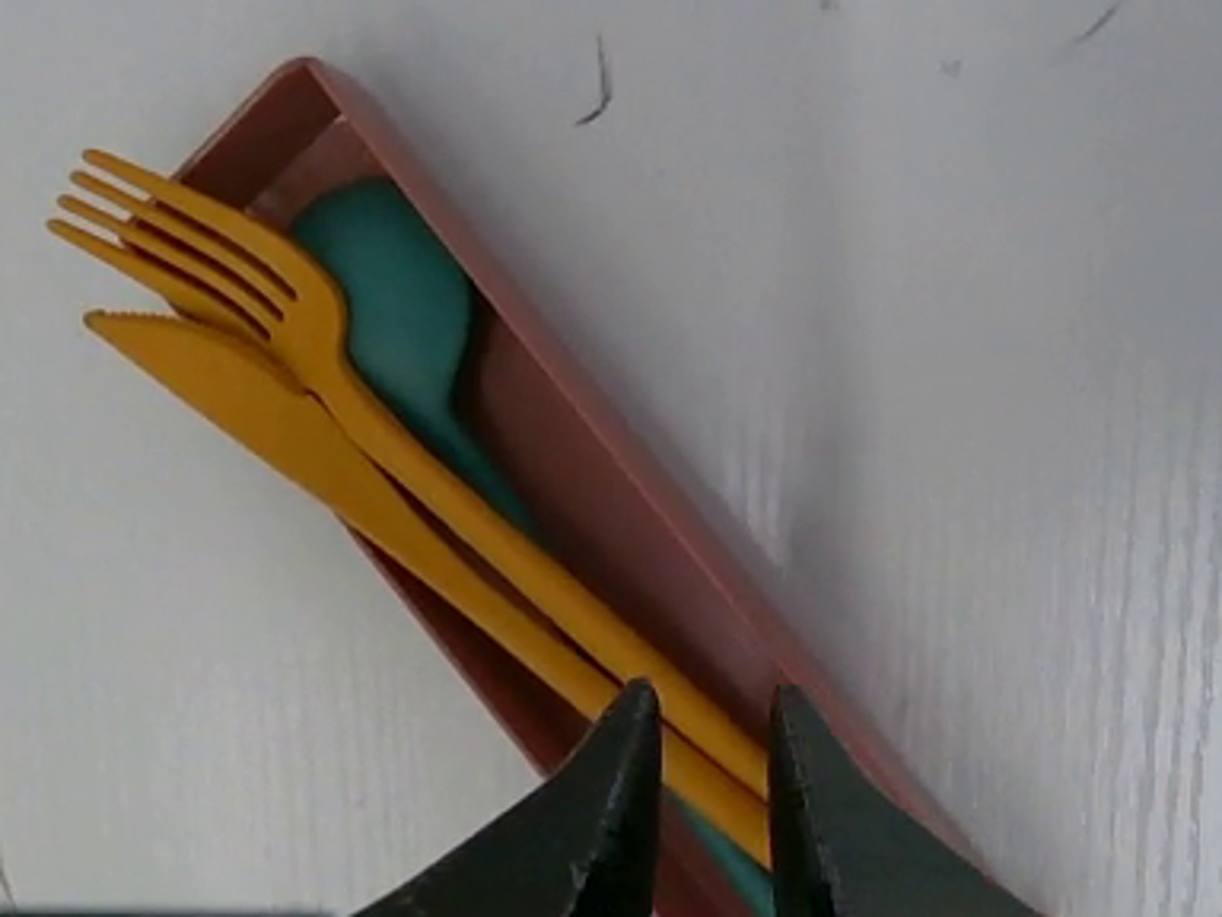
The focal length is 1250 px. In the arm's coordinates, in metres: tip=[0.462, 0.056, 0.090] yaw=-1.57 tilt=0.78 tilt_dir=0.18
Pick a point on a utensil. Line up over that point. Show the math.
Utensil: at (202, 364)
Spot straight below the gripper: (790, 613)
Gap right in the picture ≈ -0.096 m
Gap up in the picture ≈ 0.043 m
Picture right, in the arm's axes = (cos(yaw), sin(yaw)) = (cos(-1.57), sin(-1.57)) = (0.001, -1.000)
Picture up, in the arm's axes = (-sin(yaw), cos(yaw)) = (1.000, 0.001)
Move = gap right · picture right + gap up · picture up = -0.096 · (0.001, -1.000) + 0.043 · (1.000, 0.001) = (0.043, 0.096) m
New position = tip + move = (0.462, 0.056) + (0.043, 0.096) = (0.505, 0.152) m
Length of the move = √(0.043² + 0.096²) = 0.105 m
Already lined up (within 0.02 m)? 0.105 ≥ 0.02, so no
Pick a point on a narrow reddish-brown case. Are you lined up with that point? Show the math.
Narrow reddish-brown case: at (307, 135)
Spot straight below the gripper: (790, 613)
Gap right in the picture ≈ -0.087 m
Gap up in the picture ≈ 0.084 m
Picture right, in the arm's axes = (cos(yaw), sin(yaw)) = (cos(-1.57), sin(-1.57)) = (0.001, -1.000)
Picture up, in the arm's axes = (-sin(yaw), cos(yaw)) = (1.000, 0.001)
Move = gap right · picture right + gap up · picture up = -0.087 · (0.001, -1.000) + 0.084 · (1.000, 0.001) = (0.084, 0.087) m
New position = tip + move = (0.462, 0.056) + (0.084, 0.087) = (0.546, 0.143) m
Length of the move = √(0.084² + 0.087²) = 0.121 m
Lined up (within 0.02 m)? 0.121 ≥ 0.02, so no
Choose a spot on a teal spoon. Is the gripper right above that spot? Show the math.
Teal spoon: at (405, 288)
Spot straight below the gripper: (790, 613)
Gap right in the picture ≈ -0.065 m
Gap up in the picture ≈ 0.056 m
Picture right, in the arm's axes = (cos(yaw), sin(yaw)) = (cos(-1.57), sin(-1.57)) = (0.001, -1.000)
Picture up, in the arm's axes = (-sin(yaw), cos(yaw)) = (1.000, 0.001)
Move = gap right · picture right + gap up · picture up = -0.065 · (0.001, -1.000) + 0.056 · (1.000, 0.001) = (0.056, 0.065) m
New position = tip + move = (0.462, 0.056) + (0.056, 0.065) = (0.518, 0.121) m
Length of the move = √(0.056² + 0.065²) = 0.086 m
Lined up (within 0.02 m)? 0.086 ≥ 0.02, so no
